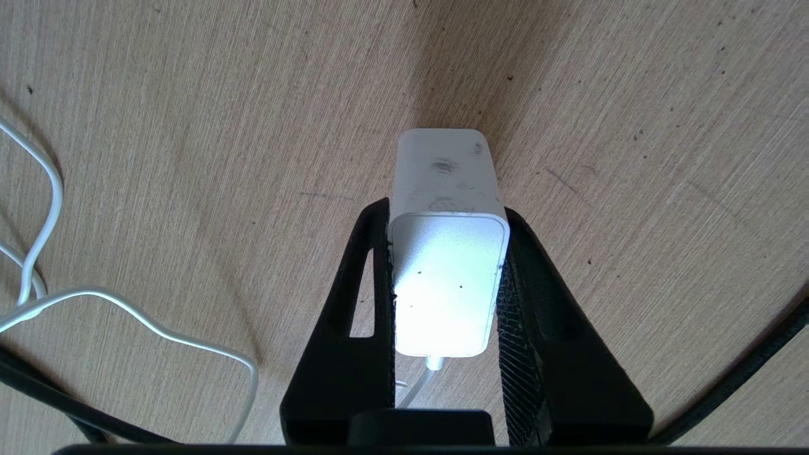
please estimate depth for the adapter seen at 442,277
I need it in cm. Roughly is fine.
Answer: From the viewpoint of this photo, the adapter seen at 442,277 is 11 cm away.
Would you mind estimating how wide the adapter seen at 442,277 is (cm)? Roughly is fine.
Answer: Side to side, the width of the adapter seen at 442,277 is about 3 cm.
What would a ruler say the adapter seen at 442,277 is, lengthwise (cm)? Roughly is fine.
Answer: The longest visible dimension of the adapter seen at 442,277 is 7 cm.
